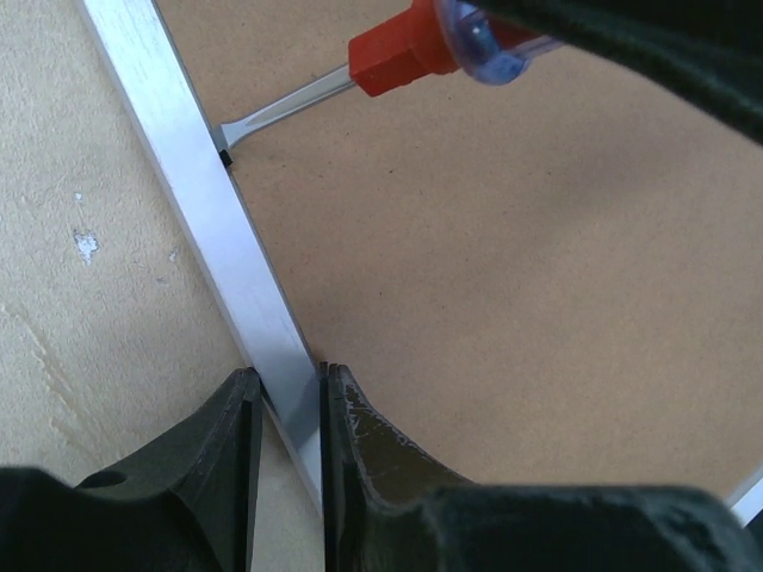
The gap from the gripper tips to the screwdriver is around 0.100 meters.
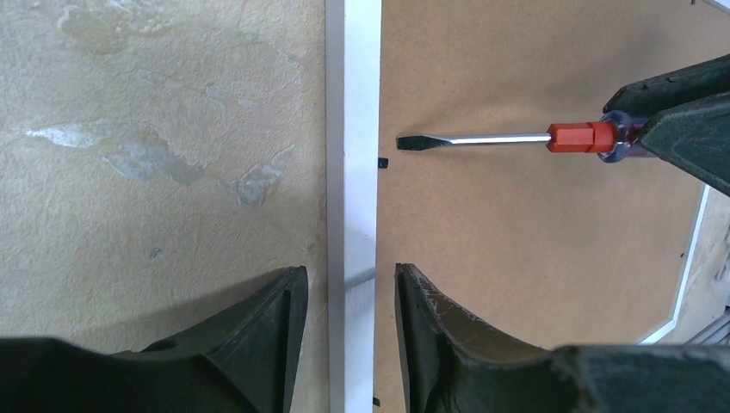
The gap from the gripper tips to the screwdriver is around 0.113 meters.
